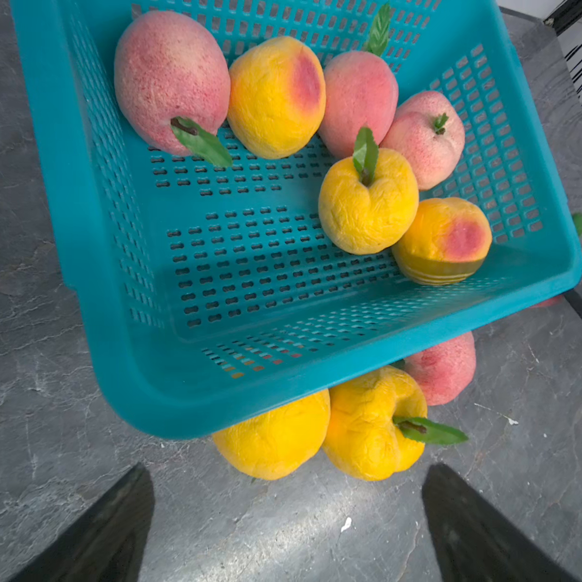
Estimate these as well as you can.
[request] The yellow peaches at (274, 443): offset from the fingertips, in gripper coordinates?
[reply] 7 mm left, 58 mm down and 61 mm forward
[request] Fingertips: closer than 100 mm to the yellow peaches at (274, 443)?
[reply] yes
